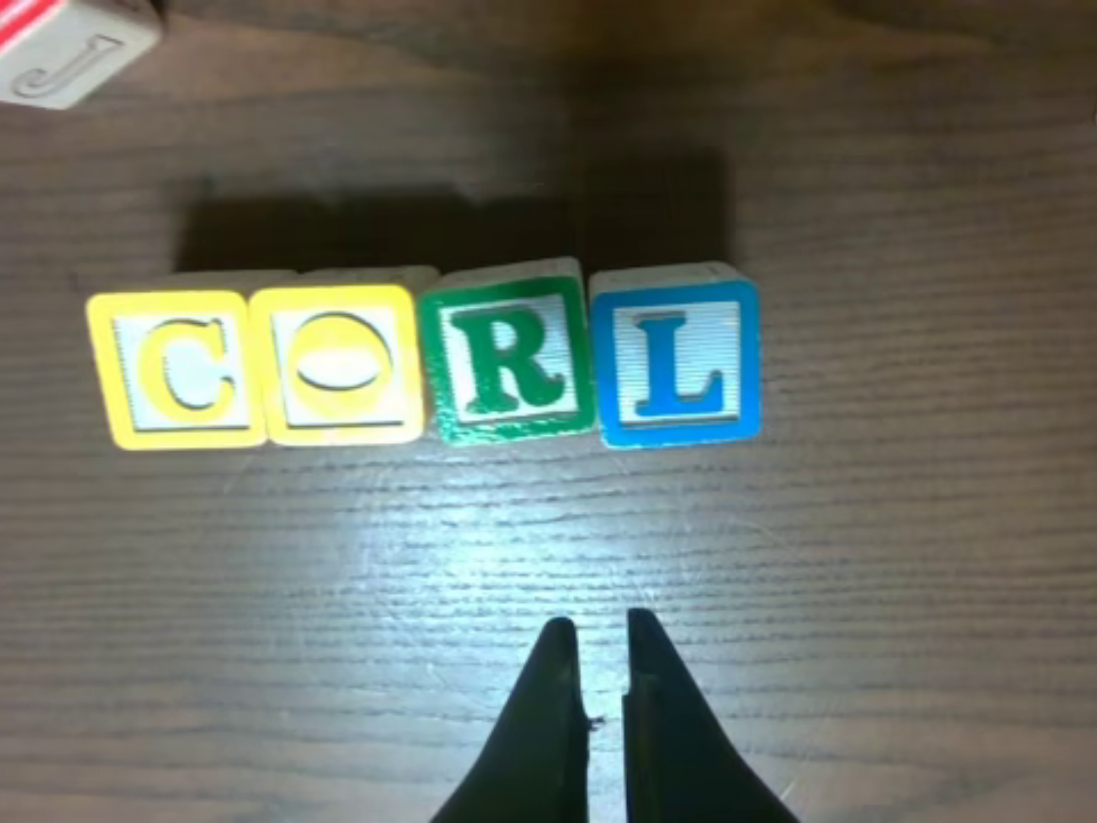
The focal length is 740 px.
The yellow block seen at (332,332): how wide? In cm, please.

3.0 centimeters

Camera distance of the cube seen at (673,312)? In cm, please.

13.4 centimeters

I'd like the distance from the camera to the yellow block seen at (332,332). In cm, please.

13.4 centimeters

